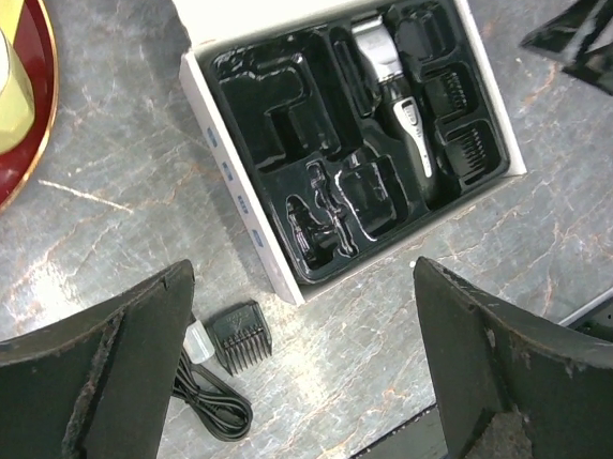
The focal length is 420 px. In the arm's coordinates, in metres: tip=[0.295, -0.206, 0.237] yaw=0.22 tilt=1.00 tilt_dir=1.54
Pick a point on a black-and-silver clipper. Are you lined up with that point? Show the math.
Black-and-silver clipper: pixel (372, 37)
Where the gripper would land if lowered vertically: (209, 257)
Error right in the picture ≈ 0.134 m
Error up in the picture ≈ 0.196 m
Picture right, in the arm's axes = (cos(yaw), sin(yaw)) = (cos(0.22), sin(0.22)) = (0.976, 0.218)
Picture up, in the arm's axes = (-sin(yaw), cos(yaw)) = (-0.218, 0.976)
Move = error right * picture right + error up * picture up = 0.134 * (0.976, 0.218) + 0.196 * (-0.218, 0.976) = (0.088, 0.221) m
New position = tip + move = (0.295, -0.206) + (0.088, 0.221) = (0.383, 0.015) m
Length of the move = sqrt(0.088^2 + 0.221^2) = 0.238 m
Lined up (within 0.02 m)? 0.238 >= 0.02, so no
